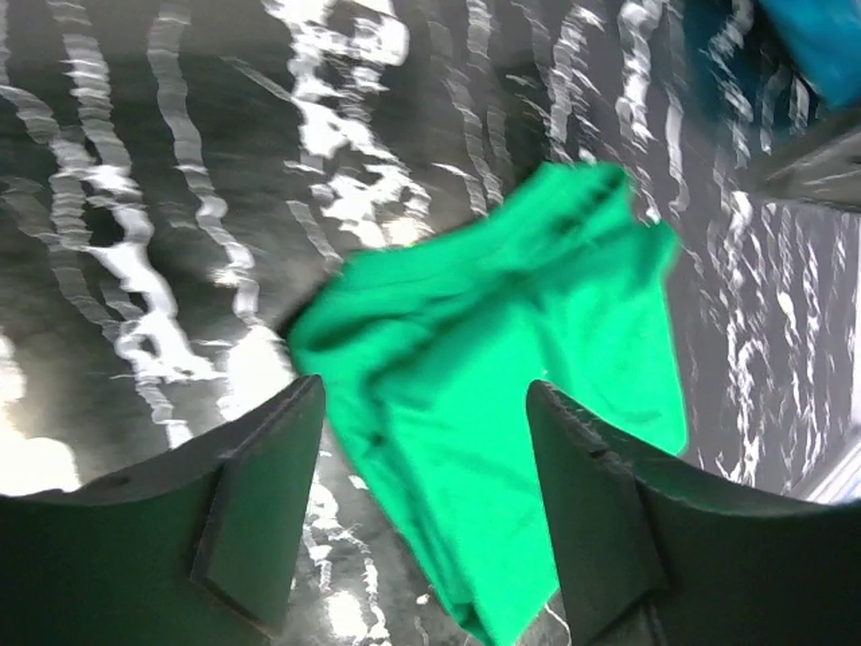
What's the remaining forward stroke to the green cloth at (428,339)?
8.6 cm.
